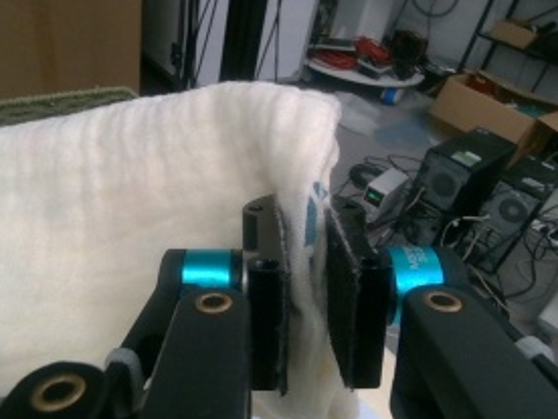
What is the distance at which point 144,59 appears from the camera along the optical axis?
229.6 centimetres

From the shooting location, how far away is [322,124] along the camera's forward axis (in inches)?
4.75

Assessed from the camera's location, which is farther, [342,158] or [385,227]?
[342,158]

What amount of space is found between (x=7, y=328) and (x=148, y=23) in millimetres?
2323

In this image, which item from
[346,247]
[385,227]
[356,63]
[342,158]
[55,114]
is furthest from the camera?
[356,63]

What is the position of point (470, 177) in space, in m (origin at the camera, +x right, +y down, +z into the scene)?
(0.611, -0.103, 1.446)

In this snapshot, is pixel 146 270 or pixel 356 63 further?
pixel 356 63

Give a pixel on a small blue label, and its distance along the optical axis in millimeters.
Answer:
(316, 191), 104 millimeters

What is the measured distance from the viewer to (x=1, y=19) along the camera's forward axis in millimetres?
1423

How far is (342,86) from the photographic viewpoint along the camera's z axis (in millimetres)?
2812

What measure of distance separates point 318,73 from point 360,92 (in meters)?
0.302

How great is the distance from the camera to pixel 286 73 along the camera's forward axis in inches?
96.02

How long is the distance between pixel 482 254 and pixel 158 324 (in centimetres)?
167.0

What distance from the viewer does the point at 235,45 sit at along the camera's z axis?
1.272m

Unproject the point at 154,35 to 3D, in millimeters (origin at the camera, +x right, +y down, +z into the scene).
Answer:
(-621, -866, 2168)

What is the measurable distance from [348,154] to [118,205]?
2086 mm

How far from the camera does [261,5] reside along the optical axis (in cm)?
121.6

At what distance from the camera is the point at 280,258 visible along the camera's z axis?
0.083 metres
